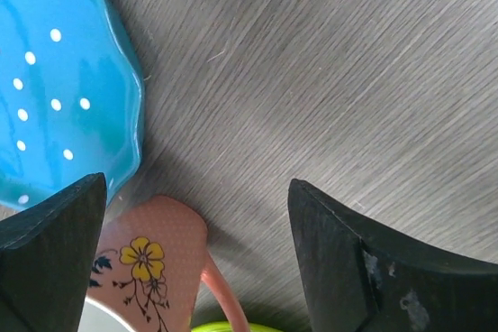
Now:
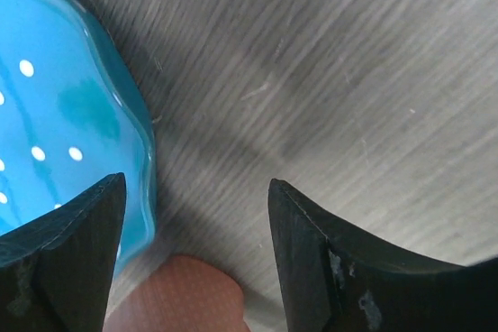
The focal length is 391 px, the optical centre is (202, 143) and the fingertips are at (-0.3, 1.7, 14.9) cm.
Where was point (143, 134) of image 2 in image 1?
[137, 88]
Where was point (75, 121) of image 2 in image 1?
[88, 78]
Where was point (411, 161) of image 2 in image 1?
[322, 107]
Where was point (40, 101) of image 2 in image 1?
[63, 62]
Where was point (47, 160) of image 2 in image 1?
[62, 109]
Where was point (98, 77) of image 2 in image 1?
[110, 44]
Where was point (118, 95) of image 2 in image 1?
[122, 59]
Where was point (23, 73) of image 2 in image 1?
[53, 39]
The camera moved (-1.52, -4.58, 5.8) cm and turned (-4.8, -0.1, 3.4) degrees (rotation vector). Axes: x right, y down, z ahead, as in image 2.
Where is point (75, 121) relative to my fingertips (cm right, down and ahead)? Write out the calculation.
Match in image 1: (88, 78)
Lens distortion: small
Without the rotation = (88, 78) rotated by (4.8, 0.1, -3.4) degrees = (82, 51)
Parallax in y = 51 − 121 = -70 px
Pixels from centre = 51 − 143 = -92 px
Depth = (focal length × move down − pixels from centre × move ahead) / parallax = (391 × (-4.58) − (-92) × 5.8) / (-70) = (-1790.78 − (-533.6)) / (-70) = -1257.18 / (-70) = 18.0 cm
Right of the camera = (x − centre x) × depth / focal length = (75 − 202) × 18.0 / 391 = -5.8 cm
Down from the camera = (y − centre y) × depth / focal length = (121 − 143) × 18.0 / 391 = -1.0 cm
Offset = (right, down, depth) − fingertips = (-5.8, -1.0, 18.0) − (-0.3, 1.7, 14.9) = (-5.5, -2.7, 3.1) cm
Between the fingers? no
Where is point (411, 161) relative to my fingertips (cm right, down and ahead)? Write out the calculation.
Match in image 1: (322, 107)
Lens distortion: small
Without the rotation = (322, 107) rotated by (4.8, 0.1, -3.4) degrees = (321, 66)
Parallax in y = 66 − 161 = -95 px
Pixels from centre = 66 − 143 = -77 px
Depth = (focal length × move down − pixels from centre × move ahead) / parallax = (391 × (-4.58) − (-77) × 5.8) / (-95) = (-1790.78 − (-446.6)) / (-95) = -1344.18 / (-95) = 14.1 cm
Right of the camera = (x − centre x) × depth / focal length = (411 − 202) × 14.1 / 391 = 7.5 cm
Down from the camera = (y − centre y) × depth / focal length = (161 − 143) × 14.1 / 391 = 0.6 cm
Offset = (right, down, depth) − fingertips = (7.5, 0.6, 14.1) − (-0.3, 1.7, 14.9) = (7.8, -1.1, -0.8) cm
Between the fingers? no
